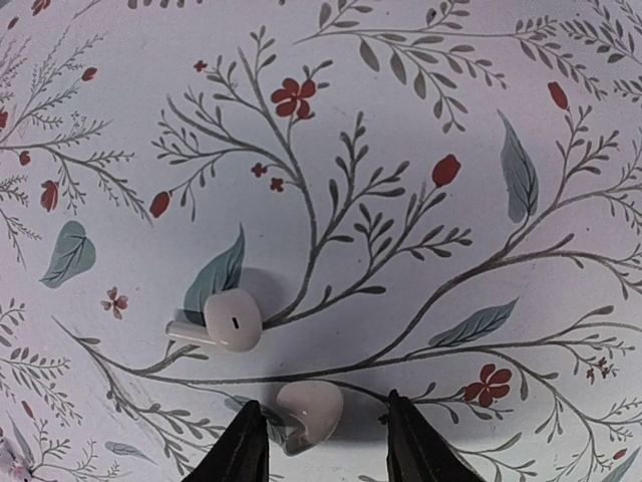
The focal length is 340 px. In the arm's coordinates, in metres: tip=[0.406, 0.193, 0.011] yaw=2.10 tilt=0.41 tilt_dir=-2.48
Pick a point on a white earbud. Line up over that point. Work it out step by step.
White earbud: pixel (313, 401)
Spot straight below the gripper: (326, 411)
Gap right in the image ~ -0.005 m
Gap up in the image ~ 0.004 m
Image right, in the arm's axes = (cos(yaw), sin(yaw)) = (cos(2.10), sin(2.10)) = (-0.505, 0.863)
Image up, in the arm's axes = (-sin(yaw), cos(yaw)) = (-0.863, -0.505)
Move = gap right * image right + gap up * image up = -0.005 * (-0.505, 0.863) + 0.004 * (-0.863, -0.505) = (-0.001, -0.006) m
Target = tip + move = (0.406, 0.193) + (-0.001, -0.006) = (0.405, 0.187) m
Length of the move = sqrt((-0.001)**2 + (-0.006)**2) = 0.006 m
Lined up before moving (within 0.02 m)? 0.006 < 0.02, so yes
